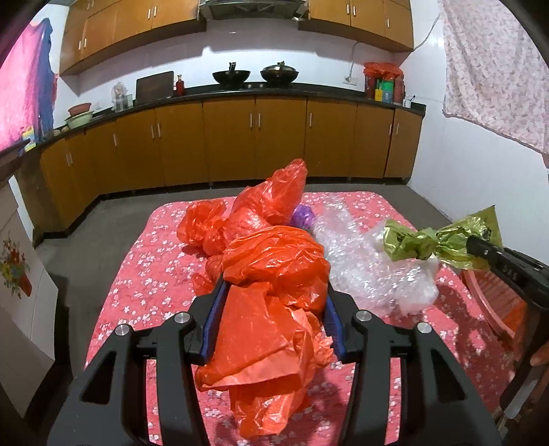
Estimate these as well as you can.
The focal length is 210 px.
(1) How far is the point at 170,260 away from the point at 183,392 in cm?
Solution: About 28.6 cm.
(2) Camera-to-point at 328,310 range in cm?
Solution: About 8.3 cm.
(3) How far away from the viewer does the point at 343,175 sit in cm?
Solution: About 172.2 cm.
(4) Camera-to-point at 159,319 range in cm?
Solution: About 20.5 cm.
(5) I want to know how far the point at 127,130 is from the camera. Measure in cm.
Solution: About 124.4 cm.
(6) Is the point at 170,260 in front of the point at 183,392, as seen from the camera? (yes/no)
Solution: No.
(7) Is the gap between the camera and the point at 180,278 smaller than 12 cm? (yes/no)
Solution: No.
